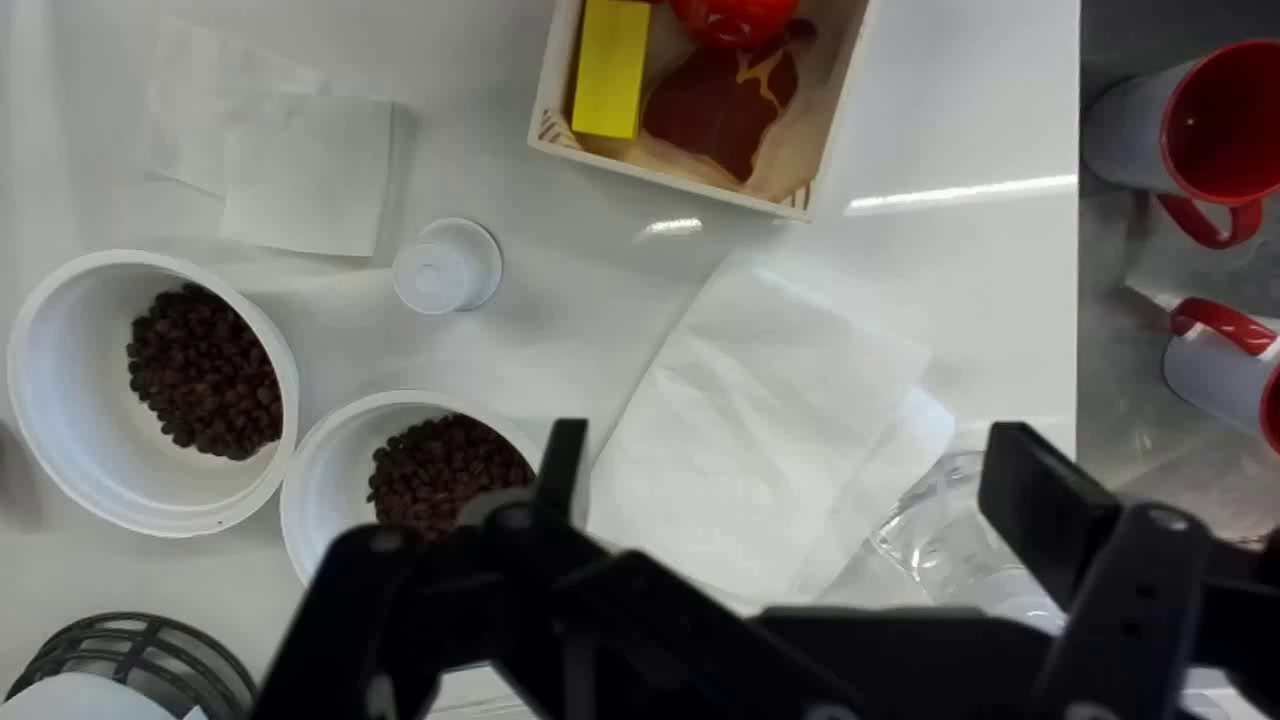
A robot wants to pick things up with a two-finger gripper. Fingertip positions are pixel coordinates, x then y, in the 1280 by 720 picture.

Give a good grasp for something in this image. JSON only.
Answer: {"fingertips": [[427, 208], [480, 323]]}

